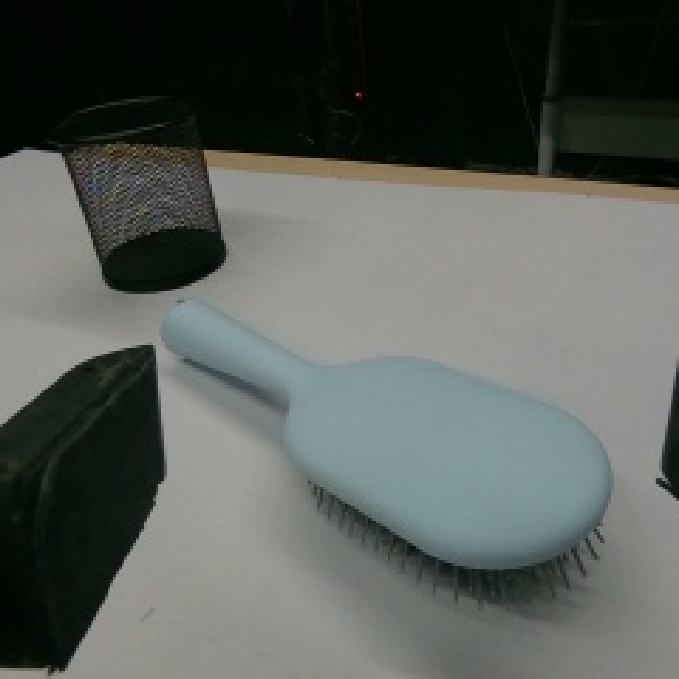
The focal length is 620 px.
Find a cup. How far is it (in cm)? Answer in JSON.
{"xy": [128, 142], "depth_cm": 32.9}
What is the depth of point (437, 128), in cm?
181.1
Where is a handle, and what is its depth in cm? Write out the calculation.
Pixel: (202, 332)
Edges: (226, 372), (247, 329)
Size in pixels = √((247 - 226)² + (372 - 329)²) = 48 px
True size ≈ 2.2 cm
Distance from the camera = focal length · true size / size in pixels = 620 · 2.2 / 48 = 28.4 cm
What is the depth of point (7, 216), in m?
0.52
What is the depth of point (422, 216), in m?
0.44
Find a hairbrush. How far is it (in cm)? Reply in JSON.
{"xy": [454, 465], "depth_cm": 18.2}
